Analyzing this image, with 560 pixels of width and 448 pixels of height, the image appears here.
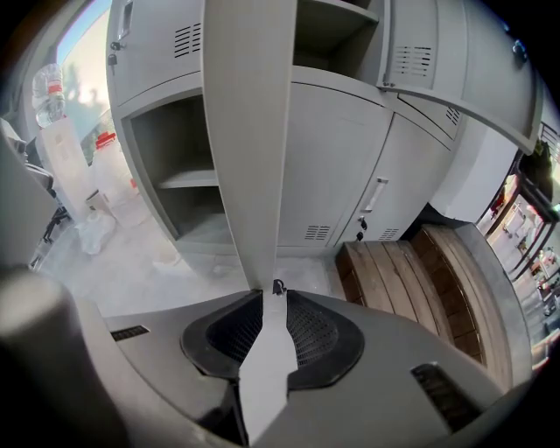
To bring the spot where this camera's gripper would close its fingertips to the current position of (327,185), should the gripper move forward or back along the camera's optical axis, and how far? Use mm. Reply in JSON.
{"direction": "forward", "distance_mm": 169}

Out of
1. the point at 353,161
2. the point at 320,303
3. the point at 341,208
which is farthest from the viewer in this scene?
the point at 341,208

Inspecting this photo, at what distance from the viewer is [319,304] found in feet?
0.26

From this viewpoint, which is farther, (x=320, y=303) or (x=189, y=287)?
(x=189, y=287)

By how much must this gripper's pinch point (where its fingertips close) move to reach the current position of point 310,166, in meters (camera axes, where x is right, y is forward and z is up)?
(0.071, 0.141, 0.170)

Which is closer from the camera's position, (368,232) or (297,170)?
(297,170)

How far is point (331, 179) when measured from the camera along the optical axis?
0.872 feet

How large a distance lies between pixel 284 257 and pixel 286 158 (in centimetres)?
34.9

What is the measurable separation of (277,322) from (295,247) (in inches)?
9.59

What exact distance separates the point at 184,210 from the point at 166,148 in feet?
0.82

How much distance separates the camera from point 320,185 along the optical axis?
0.28 metres

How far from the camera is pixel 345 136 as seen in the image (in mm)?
203

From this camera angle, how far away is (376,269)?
13.59 inches

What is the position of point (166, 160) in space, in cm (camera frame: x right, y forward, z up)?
(-36.6, 33.3, 21.2)

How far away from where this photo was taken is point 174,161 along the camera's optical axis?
0.37 meters

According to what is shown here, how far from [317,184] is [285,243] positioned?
221 millimetres

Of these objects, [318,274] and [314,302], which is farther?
[318,274]

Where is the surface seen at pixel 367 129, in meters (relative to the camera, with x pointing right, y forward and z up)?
(0.168, 0.186, 0.179)

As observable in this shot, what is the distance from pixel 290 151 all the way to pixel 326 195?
0.435 feet

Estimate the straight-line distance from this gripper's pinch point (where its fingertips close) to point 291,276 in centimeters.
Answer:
35.6

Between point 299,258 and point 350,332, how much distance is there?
0.44 m

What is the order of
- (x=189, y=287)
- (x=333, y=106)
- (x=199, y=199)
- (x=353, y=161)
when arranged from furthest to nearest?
(x=199, y=199)
(x=189, y=287)
(x=353, y=161)
(x=333, y=106)

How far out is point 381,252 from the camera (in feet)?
1.28

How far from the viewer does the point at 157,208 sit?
332 millimetres

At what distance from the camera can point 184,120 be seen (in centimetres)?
35.3

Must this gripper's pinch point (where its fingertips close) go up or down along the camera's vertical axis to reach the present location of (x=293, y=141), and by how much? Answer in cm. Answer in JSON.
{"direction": "up", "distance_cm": 20.4}

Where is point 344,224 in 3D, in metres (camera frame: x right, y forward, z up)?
(0.193, 0.362, 0.002)
